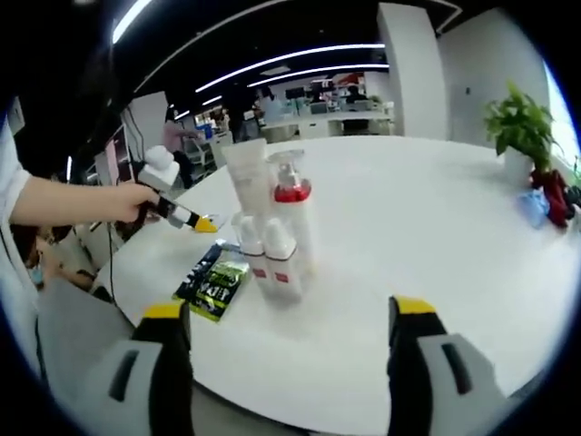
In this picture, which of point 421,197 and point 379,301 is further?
point 421,197

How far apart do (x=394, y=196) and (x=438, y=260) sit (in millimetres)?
201

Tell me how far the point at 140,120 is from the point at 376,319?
16.777 ft

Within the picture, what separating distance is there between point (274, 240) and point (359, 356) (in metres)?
0.152

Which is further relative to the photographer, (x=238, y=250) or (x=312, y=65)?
(x=312, y=65)

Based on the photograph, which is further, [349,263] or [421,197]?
[421,197]

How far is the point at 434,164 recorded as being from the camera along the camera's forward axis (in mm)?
494

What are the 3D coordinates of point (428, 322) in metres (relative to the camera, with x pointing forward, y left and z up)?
(0.062, -0.067, -0.051)

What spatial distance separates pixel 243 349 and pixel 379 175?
1.677ft

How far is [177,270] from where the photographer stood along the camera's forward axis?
1.035ft

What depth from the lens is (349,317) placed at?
0.625ft

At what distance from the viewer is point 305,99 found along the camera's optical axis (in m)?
4.086

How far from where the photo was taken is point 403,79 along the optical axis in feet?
5.275

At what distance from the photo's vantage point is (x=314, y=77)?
4156 mm

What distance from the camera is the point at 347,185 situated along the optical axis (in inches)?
18.42

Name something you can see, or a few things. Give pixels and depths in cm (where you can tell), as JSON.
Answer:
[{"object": "green-and-black pouch", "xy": [211, 283], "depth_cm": 27.0}, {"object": "red collar", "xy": [292, 193], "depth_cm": 19.9}, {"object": "tall white tube", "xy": [243, 183], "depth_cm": 21.5}, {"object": "potted plant", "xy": [517, 126]}]

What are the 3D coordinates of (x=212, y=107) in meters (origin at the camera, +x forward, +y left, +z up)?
(4.293, 2.085, 3.002)

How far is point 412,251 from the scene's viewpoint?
0.806 feet
